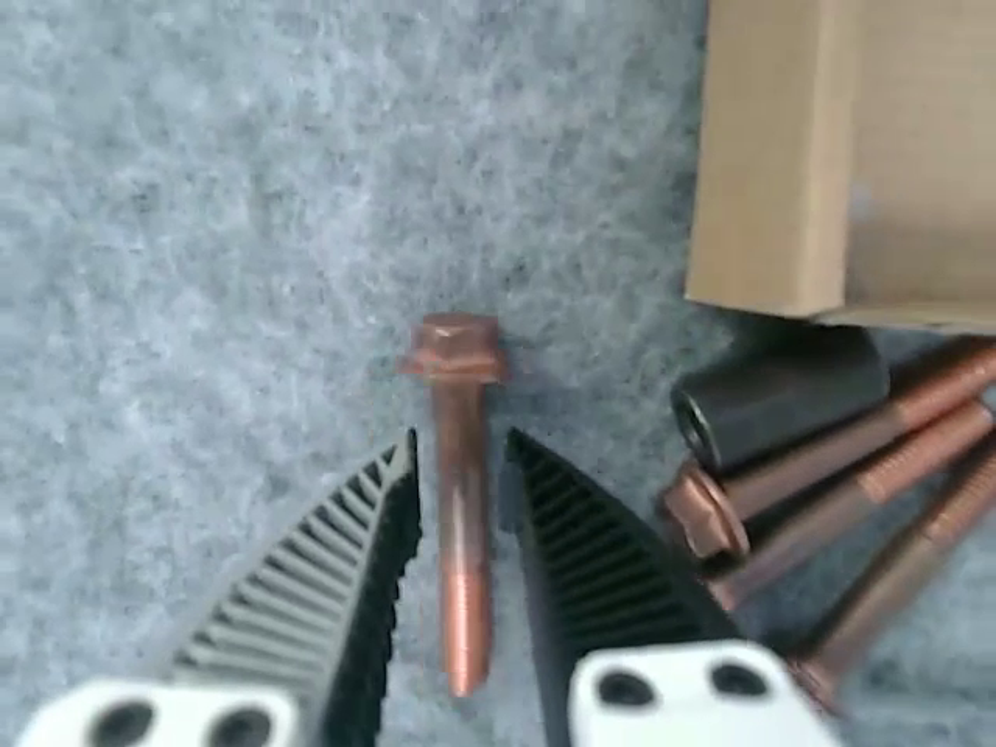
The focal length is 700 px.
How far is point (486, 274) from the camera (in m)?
0.14
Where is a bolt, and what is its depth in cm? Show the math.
Pixel: (455, 537)
Edges: (455, 313), (455, 694)
Size in the image = 694 − 313 = 381 px
True size ≈ 7.5 cm
Depth = focal length × true size ÷ size in the image = 700 × 7.5 ÷ 381 = 13.8 cm
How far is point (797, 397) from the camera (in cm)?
13.1
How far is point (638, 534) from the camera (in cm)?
10.1
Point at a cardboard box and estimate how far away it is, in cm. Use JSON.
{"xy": [777, 156], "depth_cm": 10.4}
